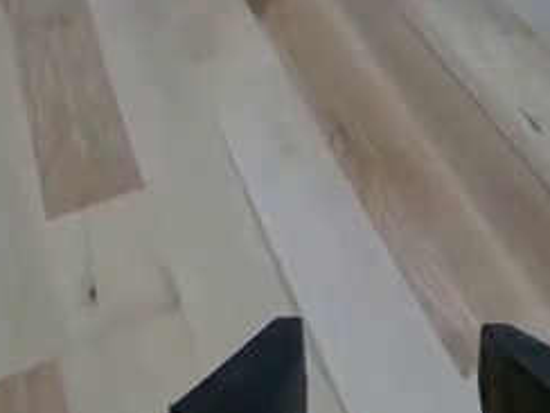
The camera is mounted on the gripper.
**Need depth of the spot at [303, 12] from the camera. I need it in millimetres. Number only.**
425

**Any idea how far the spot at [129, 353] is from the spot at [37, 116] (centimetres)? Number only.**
16.1

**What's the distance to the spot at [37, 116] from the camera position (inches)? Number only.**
15.5

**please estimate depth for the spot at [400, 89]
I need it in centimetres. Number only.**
37.0

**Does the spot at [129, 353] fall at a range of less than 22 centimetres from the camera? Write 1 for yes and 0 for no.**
0

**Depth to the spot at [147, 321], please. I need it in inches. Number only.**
11.8

